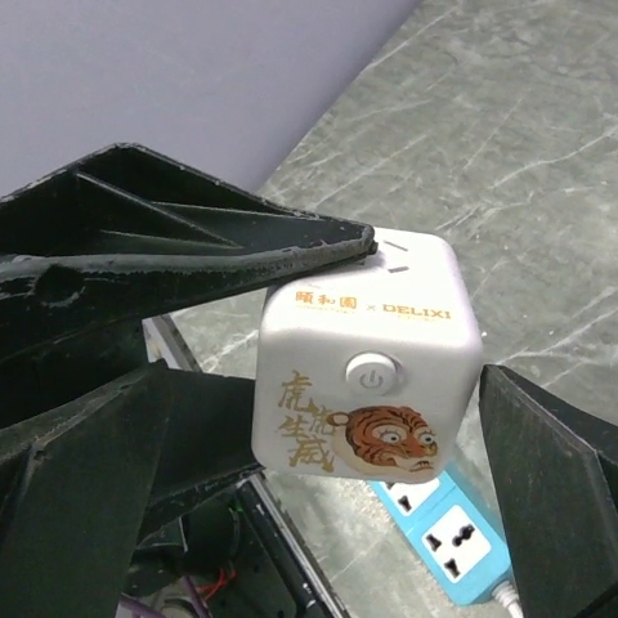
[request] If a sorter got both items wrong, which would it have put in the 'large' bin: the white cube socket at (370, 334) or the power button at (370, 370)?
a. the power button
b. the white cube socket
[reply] a
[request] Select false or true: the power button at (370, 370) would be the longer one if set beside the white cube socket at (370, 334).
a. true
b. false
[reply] b
